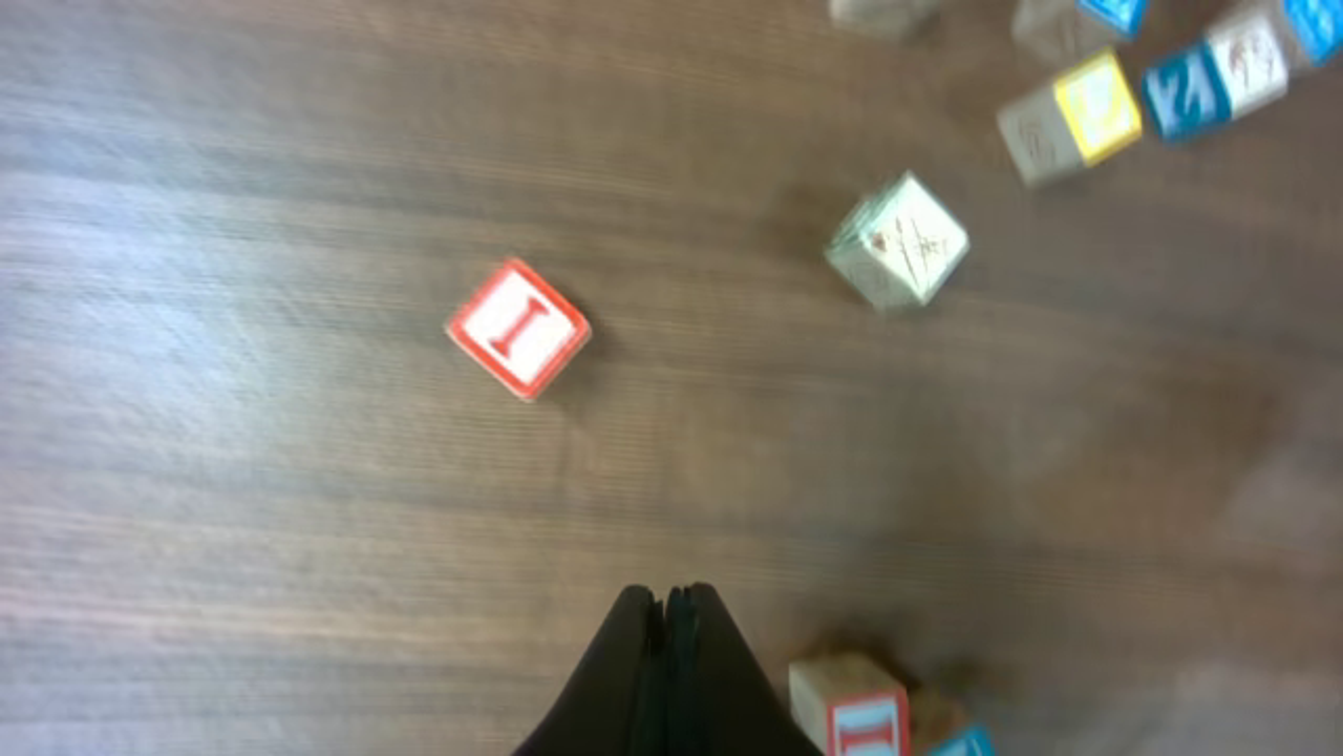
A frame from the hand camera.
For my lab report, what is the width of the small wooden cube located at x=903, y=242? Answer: About 3.9cm.
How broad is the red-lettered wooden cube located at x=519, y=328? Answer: About 3.2cm.
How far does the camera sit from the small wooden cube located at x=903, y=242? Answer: About 22.5cm.
